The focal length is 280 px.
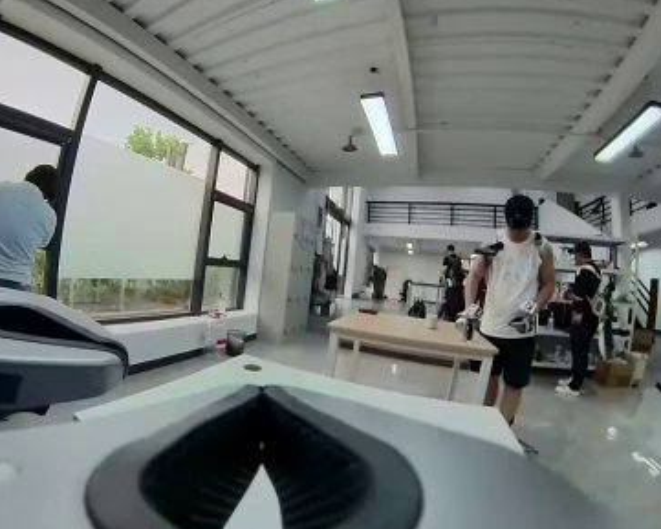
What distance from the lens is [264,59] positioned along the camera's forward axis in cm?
204.3

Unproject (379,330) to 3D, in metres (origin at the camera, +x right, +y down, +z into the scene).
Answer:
(0.319, 0.416, 1.767)

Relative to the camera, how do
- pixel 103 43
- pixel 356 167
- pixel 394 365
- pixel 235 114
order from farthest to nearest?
pixel 356 167, pixel 394 365, pixel 235 114, pixel 103 43

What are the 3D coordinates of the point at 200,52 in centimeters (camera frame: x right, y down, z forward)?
(-105.4, -189.5, 185.3)

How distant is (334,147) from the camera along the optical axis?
390.5 cm

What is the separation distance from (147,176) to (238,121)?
1250 mm

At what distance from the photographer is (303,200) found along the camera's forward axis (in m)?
4.794

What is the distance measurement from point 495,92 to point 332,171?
9.552 feet

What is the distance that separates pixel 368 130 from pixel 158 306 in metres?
3.272

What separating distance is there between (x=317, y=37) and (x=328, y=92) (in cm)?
75.7

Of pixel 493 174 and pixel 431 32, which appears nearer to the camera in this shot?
pixel 431 32

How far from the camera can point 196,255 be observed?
2.960 metres

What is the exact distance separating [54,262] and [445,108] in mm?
3904

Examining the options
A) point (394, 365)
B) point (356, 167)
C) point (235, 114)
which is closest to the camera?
point (235, 114)

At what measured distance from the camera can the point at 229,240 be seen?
3519mm

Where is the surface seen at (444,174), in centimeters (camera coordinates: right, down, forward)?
(182.1, -137.4, 423.2)

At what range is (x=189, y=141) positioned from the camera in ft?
8.732

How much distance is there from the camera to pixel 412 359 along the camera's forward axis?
3.723m

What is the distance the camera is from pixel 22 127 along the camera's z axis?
1.015 metres

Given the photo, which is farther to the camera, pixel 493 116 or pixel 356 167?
pixel 356 167

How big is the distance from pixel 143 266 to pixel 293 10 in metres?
2.583

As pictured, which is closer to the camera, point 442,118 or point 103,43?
point 103,43

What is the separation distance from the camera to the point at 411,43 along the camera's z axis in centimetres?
183.9
